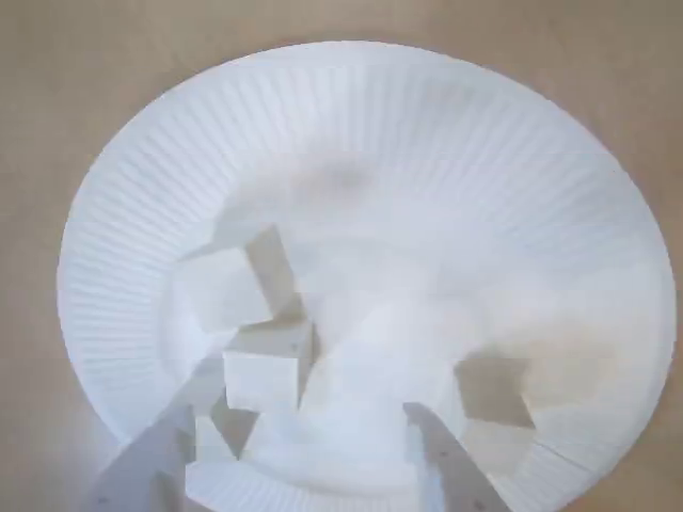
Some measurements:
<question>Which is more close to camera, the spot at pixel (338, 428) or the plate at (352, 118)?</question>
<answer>I'd say the plate at (352, 118).</answer>
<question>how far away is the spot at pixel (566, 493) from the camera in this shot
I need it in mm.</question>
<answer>The spot at pixel (566, 493) sits about 165 mm away.</answer>
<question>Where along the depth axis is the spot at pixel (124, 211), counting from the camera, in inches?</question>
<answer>About 5.4 in from the camera.</answer>
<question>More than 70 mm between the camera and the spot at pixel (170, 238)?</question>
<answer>Yes.</answer>
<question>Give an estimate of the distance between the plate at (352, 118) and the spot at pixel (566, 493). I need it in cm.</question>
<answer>The distance is about 13.1 cm.</answer>
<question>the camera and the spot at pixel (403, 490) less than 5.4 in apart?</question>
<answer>No.</answer>
